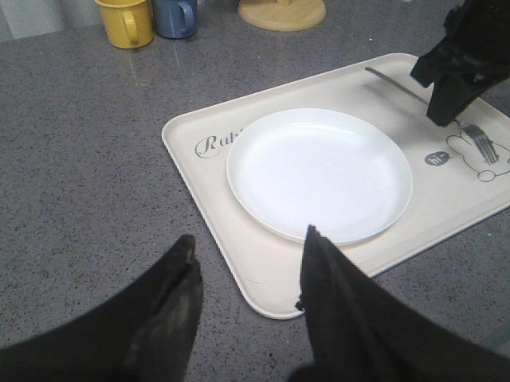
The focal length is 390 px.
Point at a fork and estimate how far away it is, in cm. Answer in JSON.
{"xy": [475, 133], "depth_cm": 42.3}
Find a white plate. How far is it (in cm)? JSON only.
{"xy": [319, 167], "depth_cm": 41.4}
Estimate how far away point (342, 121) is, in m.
0.453
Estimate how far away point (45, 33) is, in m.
0.609
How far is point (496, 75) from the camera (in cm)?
34.8
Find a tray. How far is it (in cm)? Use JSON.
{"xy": [459, 190], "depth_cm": 39.8}
